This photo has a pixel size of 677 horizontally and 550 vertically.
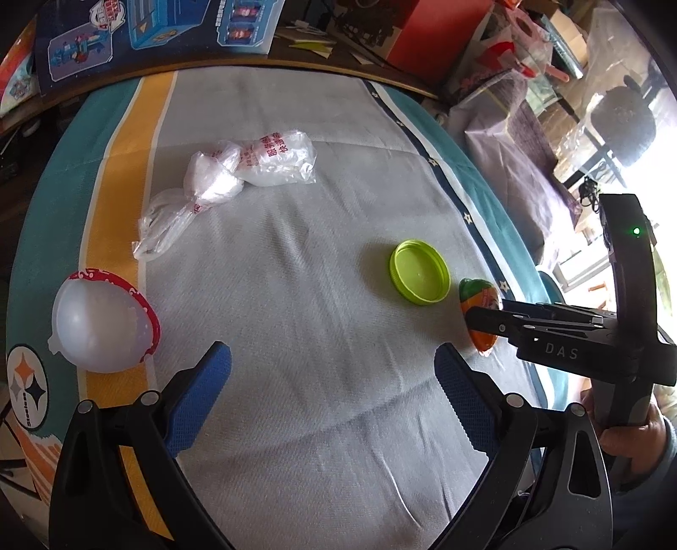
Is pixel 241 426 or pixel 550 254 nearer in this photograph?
pixel 241 426

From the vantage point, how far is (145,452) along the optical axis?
42 millimetres

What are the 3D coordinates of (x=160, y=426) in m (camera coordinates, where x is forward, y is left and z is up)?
(0.057, 0.052, -0.047)

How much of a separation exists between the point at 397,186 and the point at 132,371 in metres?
0.27

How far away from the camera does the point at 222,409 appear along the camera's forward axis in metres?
0.12

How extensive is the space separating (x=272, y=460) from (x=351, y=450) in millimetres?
47

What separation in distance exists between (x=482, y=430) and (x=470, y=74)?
29.94 inches

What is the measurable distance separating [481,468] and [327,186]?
10.95 inches

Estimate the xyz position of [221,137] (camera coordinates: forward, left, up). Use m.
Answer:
(0.206, 0.103, 0.129)

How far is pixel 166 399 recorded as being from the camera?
66 millimetres

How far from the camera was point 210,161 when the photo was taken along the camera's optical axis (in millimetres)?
144

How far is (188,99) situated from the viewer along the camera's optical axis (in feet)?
0.73

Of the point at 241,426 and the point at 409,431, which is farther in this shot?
the point at 409,431

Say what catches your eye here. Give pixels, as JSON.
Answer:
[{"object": "crumpled clear plastic bag", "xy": [237, 178]}]

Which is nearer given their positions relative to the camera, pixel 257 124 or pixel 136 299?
pixel 136 299

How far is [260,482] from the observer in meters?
0.10

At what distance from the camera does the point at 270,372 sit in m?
0.14

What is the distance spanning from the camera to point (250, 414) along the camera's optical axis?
0.400ft
